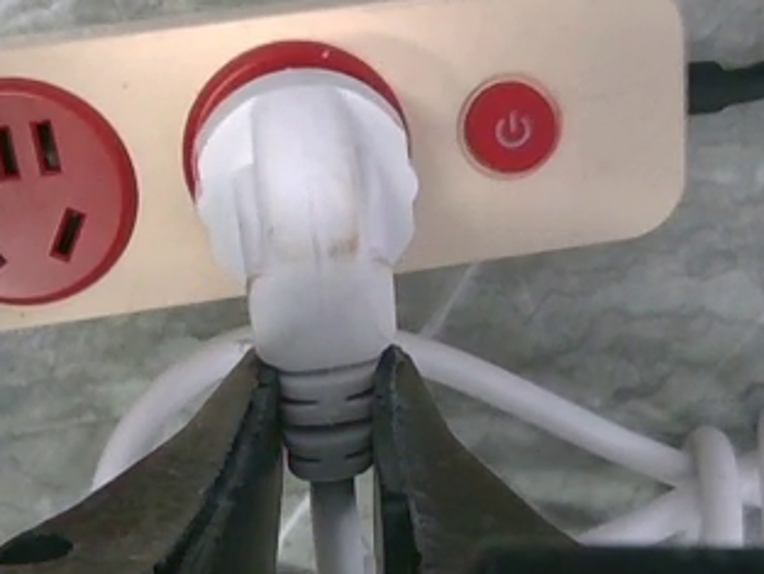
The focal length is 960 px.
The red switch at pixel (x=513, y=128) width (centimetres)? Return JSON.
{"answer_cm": 1.6}

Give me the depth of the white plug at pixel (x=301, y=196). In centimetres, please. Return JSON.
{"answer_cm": 12.8}

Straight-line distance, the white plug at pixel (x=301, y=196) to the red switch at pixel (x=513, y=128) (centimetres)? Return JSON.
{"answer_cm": 4.6}

